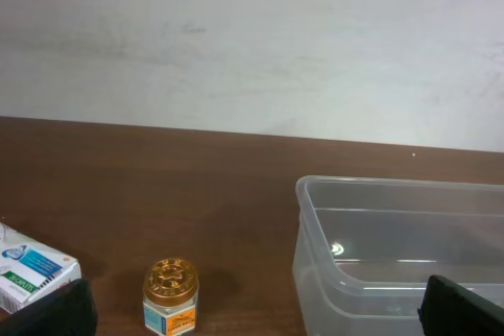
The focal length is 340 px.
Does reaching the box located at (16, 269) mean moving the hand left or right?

left

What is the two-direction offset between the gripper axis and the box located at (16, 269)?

18.9 cm to the left; 10.6 cm down

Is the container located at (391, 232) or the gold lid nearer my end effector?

the gold lid

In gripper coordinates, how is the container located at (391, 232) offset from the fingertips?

13.4 cm to the right; 13.3 cm down; 21.7 cm forward

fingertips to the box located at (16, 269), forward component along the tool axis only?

about 12.9 cm

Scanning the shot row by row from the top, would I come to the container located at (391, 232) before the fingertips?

yes

